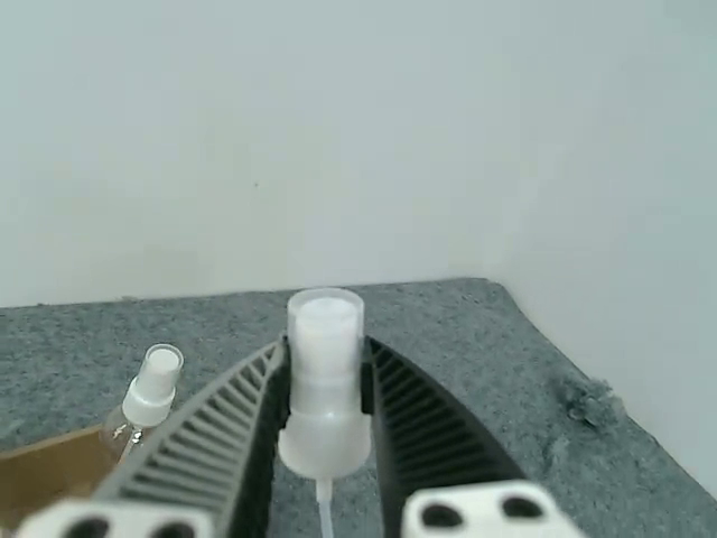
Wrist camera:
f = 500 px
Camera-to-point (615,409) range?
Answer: about 575 millimeters
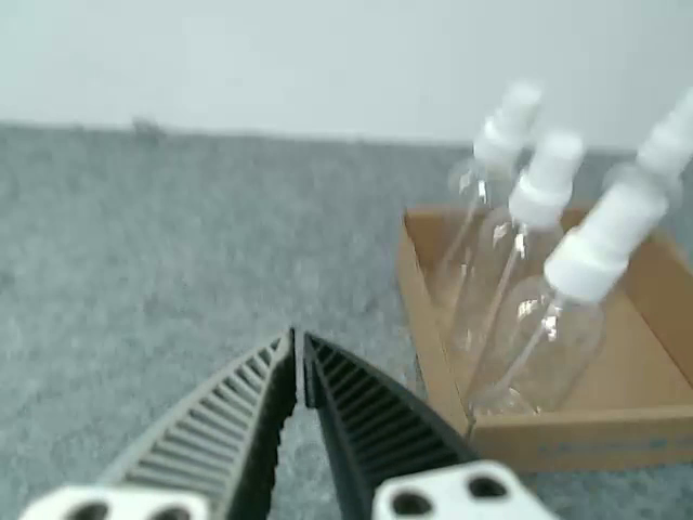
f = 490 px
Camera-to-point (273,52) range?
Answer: about 509 millimeters
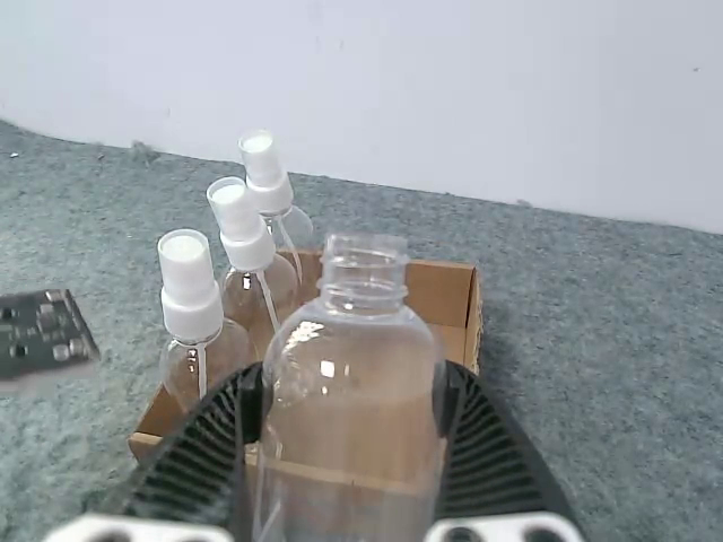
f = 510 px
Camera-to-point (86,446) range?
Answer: about 291 millimeters
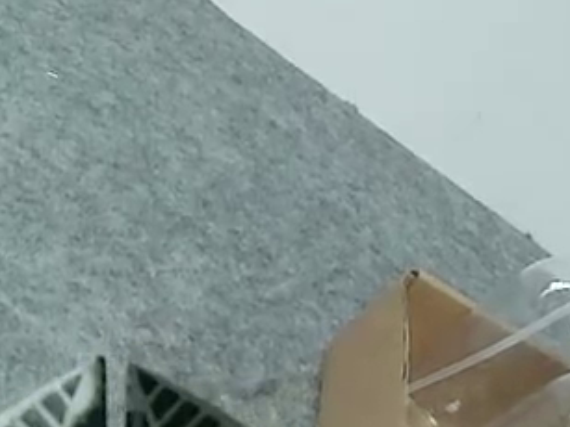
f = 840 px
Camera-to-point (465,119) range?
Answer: about 550 millimeters
